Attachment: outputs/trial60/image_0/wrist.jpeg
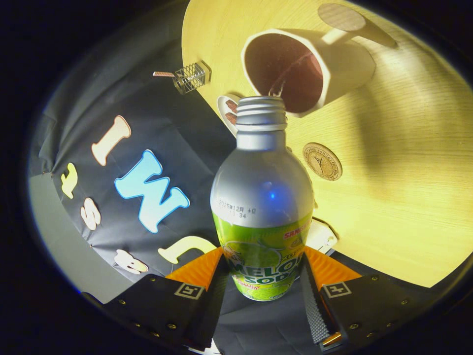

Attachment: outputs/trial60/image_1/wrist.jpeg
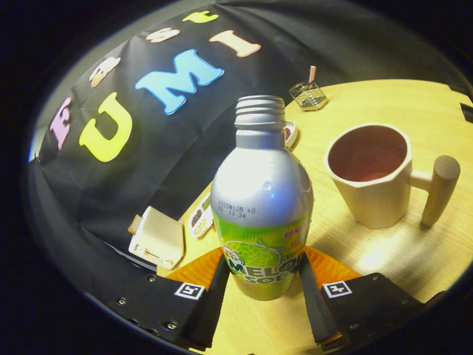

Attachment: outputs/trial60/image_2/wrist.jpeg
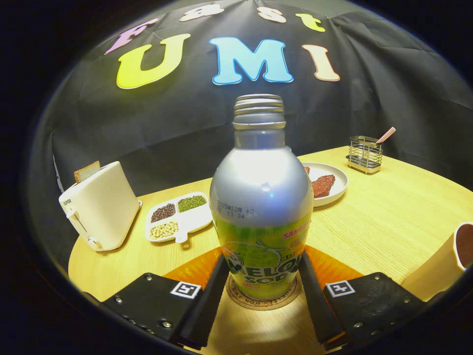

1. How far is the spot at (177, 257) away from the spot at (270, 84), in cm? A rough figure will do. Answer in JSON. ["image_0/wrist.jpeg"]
{"estimate_cm": 89}
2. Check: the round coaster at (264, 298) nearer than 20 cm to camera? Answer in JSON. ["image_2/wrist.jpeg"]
{"estimate": true}
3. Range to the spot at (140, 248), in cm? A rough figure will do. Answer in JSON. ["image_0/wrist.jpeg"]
{"estimate_cm": 68}
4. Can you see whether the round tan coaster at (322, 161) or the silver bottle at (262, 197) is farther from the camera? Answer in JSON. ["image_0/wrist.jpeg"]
{"estimate": "round tan coaster"}
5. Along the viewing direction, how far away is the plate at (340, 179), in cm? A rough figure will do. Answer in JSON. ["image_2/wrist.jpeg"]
{"estimate_cm": 30}
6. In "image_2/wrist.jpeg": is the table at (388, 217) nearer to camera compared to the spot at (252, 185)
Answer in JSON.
{"estimate": false}
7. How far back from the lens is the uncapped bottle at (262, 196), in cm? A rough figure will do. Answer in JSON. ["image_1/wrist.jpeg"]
{"estimate_cm": 7}
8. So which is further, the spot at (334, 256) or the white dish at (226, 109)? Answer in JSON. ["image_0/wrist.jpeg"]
{"estimate": "spot at (334, 256)"}
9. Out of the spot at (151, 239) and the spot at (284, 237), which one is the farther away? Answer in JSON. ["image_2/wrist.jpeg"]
{"estimate": "spot at (151, 239)"}
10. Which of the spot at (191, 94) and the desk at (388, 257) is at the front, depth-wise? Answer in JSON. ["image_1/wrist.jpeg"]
{"estimate": "desk at (388, 257)"}
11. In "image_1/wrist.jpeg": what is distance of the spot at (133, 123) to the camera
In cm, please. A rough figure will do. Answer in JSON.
{"estimate_cm": 56}
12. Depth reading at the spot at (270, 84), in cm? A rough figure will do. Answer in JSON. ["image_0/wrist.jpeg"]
{"estimate_cm": 13}
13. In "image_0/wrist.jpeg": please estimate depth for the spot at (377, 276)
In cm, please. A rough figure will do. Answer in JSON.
{"estimate_cm": 5}
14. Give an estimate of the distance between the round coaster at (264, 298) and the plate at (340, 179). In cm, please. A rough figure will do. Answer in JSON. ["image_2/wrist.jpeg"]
{"estimate_cm": 30}
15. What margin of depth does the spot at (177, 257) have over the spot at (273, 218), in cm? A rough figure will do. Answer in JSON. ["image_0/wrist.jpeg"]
{"estimate_cm": 63}
